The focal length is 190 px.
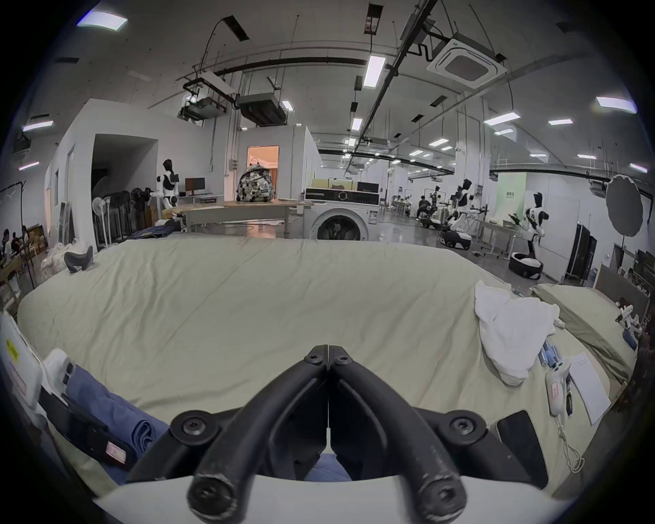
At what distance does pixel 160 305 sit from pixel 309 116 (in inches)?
343.38

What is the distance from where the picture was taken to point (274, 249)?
30.93 inches

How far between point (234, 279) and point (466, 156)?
23.913 ft

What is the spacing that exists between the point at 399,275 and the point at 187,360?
60.1 cm

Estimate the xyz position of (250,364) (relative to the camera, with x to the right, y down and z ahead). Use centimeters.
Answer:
(-12.1, 16.0, 26.1)

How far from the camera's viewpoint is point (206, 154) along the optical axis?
4.841 m

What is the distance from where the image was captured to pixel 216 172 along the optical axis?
5.063 m

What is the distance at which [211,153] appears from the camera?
15.880 ft

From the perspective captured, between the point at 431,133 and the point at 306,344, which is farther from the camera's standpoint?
the point at 431,133

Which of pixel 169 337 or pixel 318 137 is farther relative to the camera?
pixel 318 137

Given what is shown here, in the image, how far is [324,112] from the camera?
6.436 m

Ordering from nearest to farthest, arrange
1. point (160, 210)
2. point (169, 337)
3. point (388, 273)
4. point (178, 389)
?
point (178, 389) < point (169, 337) < point (388, 273) < point (160, 210)

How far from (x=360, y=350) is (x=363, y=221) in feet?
4.228

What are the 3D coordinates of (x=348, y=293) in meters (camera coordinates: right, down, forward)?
(0.054, 0.079, 0.485)

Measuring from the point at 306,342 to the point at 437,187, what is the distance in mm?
7085

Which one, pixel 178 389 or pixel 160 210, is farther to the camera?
pixel 160 210

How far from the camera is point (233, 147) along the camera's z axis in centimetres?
520.6

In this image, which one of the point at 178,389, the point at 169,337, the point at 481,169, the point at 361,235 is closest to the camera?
the point at 178,389

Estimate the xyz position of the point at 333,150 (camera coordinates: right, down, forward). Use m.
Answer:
(0.238, -4.559, 7.123)

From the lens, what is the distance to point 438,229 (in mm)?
5746

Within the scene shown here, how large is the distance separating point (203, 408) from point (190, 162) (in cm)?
646.1

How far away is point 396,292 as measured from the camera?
498 mm

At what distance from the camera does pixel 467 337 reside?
0.317 metres
